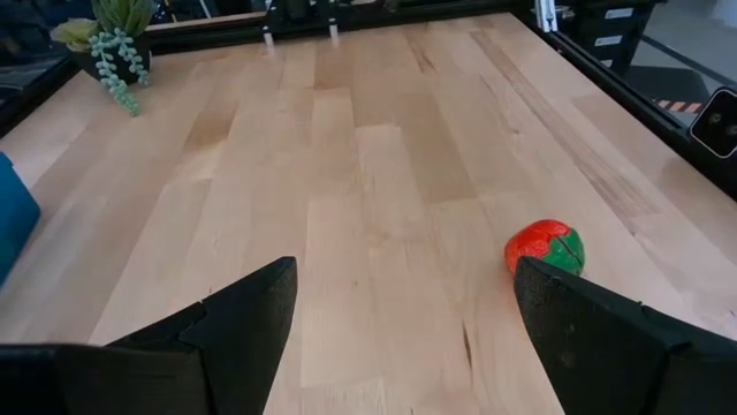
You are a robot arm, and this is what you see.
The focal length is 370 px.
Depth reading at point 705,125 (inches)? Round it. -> 12
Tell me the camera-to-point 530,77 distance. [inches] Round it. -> 18
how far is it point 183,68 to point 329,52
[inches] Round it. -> 9
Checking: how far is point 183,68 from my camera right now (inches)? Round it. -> 22
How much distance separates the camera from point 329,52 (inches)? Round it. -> 22
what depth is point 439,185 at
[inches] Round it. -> 13
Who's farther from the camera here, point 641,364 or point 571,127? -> point 571,127
